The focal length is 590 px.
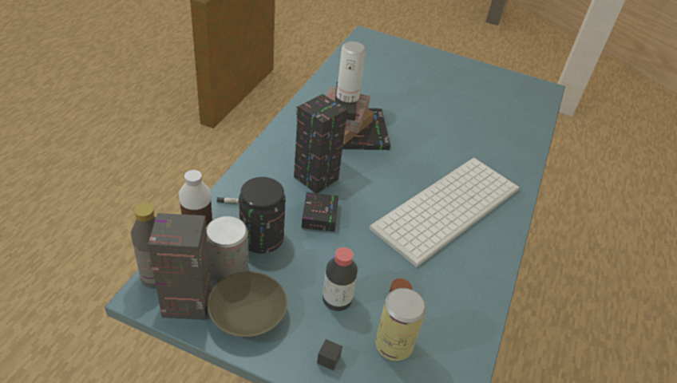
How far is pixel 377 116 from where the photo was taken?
1479 mm

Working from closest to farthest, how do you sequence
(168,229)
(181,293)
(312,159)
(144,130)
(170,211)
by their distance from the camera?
(168,229) < (181,293) < (312,159) < (170,211) < (144,130)

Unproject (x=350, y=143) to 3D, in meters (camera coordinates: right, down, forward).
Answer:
(0.027, -0.114, 1.388)

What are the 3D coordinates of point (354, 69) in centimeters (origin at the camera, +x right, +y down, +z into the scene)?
(3.4, -26.9, 129.6)

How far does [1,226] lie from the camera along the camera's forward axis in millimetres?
2286

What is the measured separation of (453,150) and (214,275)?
676mm

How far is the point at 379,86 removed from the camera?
160.6 cm

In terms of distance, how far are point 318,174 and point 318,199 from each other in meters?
0.053

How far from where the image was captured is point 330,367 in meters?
0.967

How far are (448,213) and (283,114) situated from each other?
1.628 ft

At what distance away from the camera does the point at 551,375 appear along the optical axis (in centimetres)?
204.0

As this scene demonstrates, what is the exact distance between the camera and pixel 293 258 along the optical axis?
1.136 metres

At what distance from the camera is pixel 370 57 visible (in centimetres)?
171.3

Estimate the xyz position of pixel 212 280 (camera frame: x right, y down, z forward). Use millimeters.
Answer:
(-232, 164, 1079)

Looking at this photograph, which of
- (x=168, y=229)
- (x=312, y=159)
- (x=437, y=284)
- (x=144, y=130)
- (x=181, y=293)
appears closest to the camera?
(x=168, y=229)

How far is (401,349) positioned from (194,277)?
1.172 ft

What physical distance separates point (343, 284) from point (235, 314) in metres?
0.198

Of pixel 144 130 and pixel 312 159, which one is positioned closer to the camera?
pixel 312 159

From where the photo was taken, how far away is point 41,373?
6.129 feet

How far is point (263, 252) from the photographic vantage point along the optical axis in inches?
44.40

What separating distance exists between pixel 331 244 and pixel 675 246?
204.9cm

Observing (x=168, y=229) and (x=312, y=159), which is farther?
(x=312, y=159)

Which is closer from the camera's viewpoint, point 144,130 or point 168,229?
point 168,229
